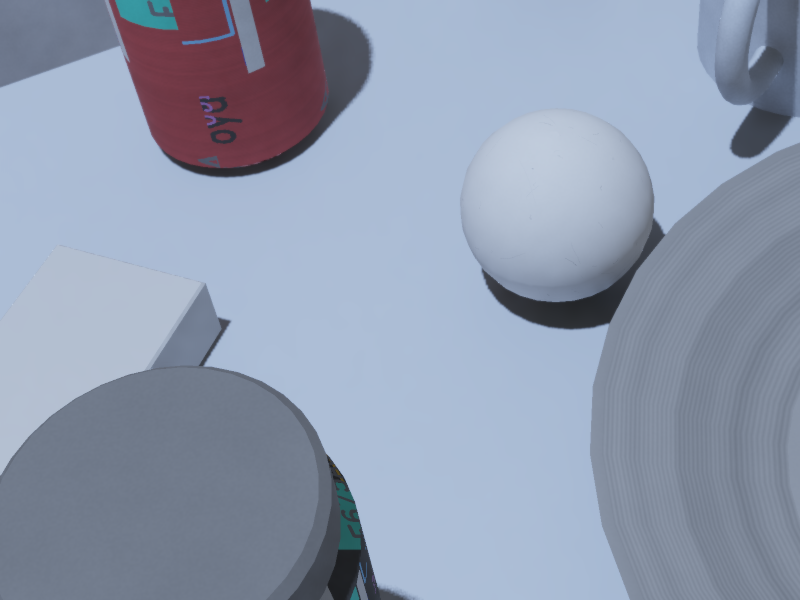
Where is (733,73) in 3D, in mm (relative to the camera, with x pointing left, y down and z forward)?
(-99, -67, 398)

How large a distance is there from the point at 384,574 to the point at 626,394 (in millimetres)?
80

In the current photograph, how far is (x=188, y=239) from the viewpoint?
1.449ft

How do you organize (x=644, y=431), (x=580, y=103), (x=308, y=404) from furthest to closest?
(x=580, y=103), (x=308, y=404), (x=644, y=431)

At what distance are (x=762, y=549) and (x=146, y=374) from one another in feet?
0.552

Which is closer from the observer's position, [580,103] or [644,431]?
[644,431]

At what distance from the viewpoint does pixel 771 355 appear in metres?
0.376

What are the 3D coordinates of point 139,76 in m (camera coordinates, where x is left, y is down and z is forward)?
(0.085, -0.073, 0.436)

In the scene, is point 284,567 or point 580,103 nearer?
point 284,567

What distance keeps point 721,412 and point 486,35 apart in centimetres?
19.0

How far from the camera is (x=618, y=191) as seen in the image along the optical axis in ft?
1.211

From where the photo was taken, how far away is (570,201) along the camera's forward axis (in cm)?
36.5

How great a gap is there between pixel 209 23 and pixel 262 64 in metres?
0.025

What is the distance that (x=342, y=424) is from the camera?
1.268ft

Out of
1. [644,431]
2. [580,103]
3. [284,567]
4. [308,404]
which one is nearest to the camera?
[284,567]

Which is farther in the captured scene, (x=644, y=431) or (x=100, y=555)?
(x=644, y=431)

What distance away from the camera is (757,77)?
1.381ft

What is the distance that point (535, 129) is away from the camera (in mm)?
375

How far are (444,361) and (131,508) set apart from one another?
0.171 m

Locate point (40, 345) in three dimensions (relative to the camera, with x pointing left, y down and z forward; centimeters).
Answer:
(10.4, 1.3, 38.8)

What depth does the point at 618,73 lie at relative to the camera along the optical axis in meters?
0.470

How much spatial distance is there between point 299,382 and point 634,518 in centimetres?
11.4

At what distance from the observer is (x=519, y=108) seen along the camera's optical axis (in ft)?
1.523
